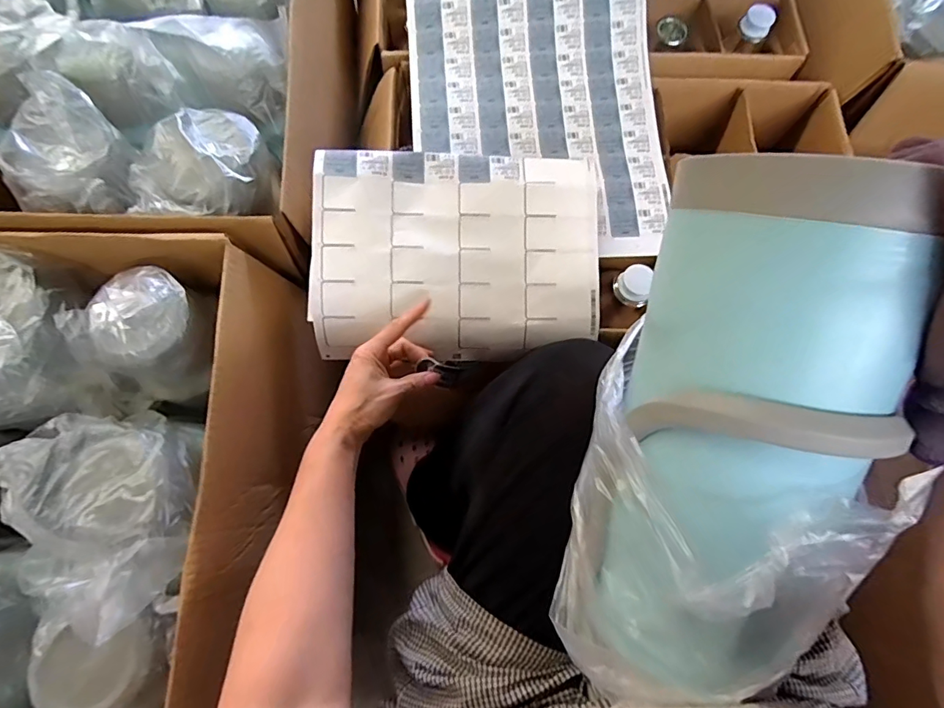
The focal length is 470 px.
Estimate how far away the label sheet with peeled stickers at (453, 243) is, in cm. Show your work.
Endpoints: (310, 254), (598, 254)
Real size ≈ 31.5 cm
Size in pixels = 598 - 310 = 288 px
Distance from the camera = focal length × real size / size in pixels = 470 × 31.5 / 288 = 51.4 cm
